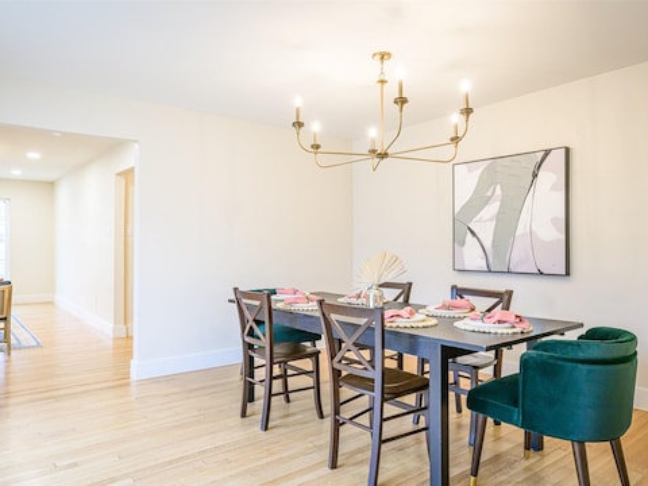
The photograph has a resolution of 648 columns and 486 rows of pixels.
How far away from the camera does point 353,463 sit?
2590 millimetres

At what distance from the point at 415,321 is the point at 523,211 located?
2.08 metres

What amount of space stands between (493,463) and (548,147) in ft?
8.46

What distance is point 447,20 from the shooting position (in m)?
2.69

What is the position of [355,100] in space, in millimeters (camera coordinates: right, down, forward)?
(278, -1268, 4196)

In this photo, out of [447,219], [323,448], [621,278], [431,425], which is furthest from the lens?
[447,219]

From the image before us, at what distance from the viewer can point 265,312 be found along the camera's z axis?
296cm

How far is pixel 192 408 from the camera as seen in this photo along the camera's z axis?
3.40 meters

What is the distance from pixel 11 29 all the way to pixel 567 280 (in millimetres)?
4286

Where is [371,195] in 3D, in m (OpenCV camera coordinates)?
(0.56, -0.57, 5.57)

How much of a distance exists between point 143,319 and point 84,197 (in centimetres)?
383

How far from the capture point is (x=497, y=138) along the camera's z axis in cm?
432

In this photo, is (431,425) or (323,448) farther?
(323,448)

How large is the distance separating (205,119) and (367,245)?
2344mm

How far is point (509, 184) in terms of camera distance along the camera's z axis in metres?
4.18

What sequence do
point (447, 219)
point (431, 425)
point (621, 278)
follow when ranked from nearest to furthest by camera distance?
point (431, 425), point (621, 278), point (447, 219)

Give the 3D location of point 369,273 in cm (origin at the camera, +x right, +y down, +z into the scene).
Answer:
(29, 20, 307)

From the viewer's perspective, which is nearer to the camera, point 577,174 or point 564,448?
point 564,448

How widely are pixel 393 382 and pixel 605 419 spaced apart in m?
0.94

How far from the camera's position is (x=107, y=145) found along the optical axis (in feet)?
18.5

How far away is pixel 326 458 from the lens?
2.64 m

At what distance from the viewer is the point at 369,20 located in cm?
267
